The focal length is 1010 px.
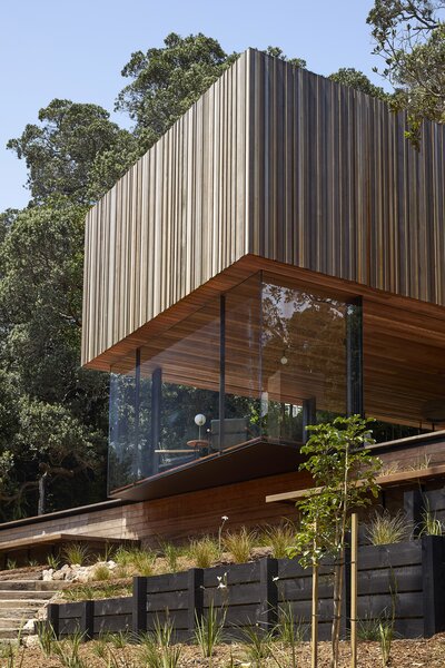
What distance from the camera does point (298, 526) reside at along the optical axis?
9.31 metres

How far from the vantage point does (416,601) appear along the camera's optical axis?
5742 mm

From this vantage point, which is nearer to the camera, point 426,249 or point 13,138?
point 426,249

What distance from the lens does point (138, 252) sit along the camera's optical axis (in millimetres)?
12430

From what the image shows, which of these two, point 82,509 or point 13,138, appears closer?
point 82,509

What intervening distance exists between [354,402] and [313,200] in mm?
2144

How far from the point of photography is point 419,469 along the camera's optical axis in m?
8.37

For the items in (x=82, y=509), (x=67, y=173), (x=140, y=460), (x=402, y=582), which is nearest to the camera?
(x=402, y=582)

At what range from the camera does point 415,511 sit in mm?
6664

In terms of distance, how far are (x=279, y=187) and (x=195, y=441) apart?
2.85 meters

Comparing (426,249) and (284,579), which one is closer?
(284,579)

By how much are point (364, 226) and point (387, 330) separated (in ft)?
5.41

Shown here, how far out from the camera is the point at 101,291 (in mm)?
13477

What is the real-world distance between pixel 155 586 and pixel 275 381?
9.78ft

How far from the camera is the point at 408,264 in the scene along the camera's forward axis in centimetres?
1118

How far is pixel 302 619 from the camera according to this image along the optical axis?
20.8ft

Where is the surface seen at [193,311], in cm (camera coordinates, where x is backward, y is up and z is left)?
(-1150, 26, 34)

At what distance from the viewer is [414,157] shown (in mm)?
11609

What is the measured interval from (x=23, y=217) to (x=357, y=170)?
44.0 feet

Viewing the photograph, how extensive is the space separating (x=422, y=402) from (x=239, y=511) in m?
3.45

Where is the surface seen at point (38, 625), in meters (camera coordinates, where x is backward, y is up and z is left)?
(-8.48, -2.44, 1.55)

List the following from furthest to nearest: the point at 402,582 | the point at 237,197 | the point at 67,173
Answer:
1. the point at 67,173
2. the point at 237,197
3. the point at 402,582

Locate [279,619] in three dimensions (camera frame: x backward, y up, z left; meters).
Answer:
(-6.50, -1.84, -0.37)
